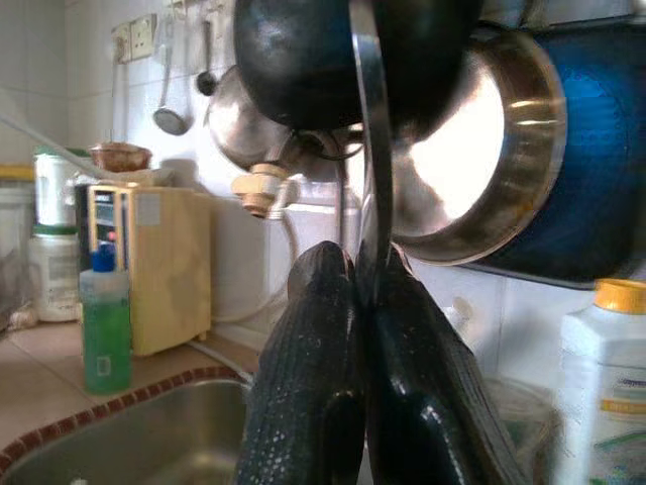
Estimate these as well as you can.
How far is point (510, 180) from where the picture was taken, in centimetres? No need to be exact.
39 cm from the camera.
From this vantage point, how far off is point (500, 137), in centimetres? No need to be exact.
39 cm or so.
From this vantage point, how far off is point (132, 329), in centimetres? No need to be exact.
Depth: 63 cm.
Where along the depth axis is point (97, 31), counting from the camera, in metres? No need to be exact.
It's about 0.94 m away.
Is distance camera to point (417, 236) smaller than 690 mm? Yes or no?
Yes.
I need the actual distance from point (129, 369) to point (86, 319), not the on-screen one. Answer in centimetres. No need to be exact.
~10 cm
